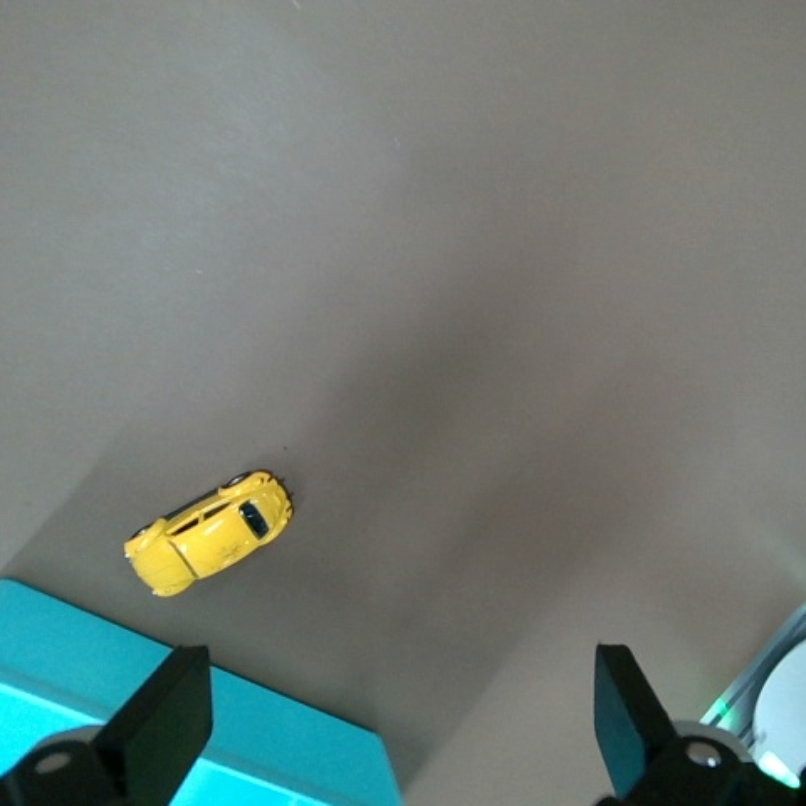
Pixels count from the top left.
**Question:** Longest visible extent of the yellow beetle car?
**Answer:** I make the yellow beetle car about 0.104 m.

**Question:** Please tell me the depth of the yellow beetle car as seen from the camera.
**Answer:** It's about 0.403 m away.

